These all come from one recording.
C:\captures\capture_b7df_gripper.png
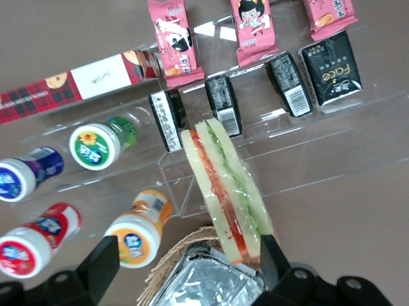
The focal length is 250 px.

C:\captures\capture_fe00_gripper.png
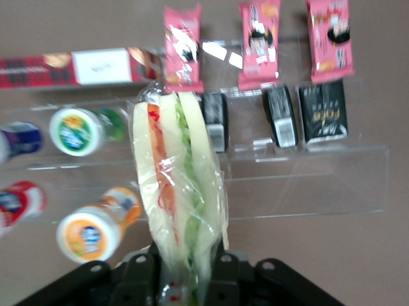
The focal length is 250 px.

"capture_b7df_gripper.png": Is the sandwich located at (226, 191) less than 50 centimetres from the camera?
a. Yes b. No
a
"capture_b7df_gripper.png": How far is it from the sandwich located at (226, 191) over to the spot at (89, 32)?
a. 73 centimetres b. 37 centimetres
b
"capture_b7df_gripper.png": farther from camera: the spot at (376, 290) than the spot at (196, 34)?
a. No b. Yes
a
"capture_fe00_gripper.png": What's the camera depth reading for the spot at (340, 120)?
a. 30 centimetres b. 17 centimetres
a
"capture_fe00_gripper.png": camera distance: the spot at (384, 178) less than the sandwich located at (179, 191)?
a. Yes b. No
b
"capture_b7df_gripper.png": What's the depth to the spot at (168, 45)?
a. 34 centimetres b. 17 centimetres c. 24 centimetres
a
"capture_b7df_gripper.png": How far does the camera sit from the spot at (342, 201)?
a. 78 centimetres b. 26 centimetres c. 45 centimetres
c
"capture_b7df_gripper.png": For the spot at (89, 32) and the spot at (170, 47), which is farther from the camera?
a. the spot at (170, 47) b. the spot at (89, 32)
b
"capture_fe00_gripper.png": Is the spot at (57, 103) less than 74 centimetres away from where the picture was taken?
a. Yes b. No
a
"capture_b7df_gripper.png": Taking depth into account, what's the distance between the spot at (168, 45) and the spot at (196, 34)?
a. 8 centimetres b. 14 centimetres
a
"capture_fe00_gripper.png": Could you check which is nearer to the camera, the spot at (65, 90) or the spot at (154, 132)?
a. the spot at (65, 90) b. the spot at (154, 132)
b
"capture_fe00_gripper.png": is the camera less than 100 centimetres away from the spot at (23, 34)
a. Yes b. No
a
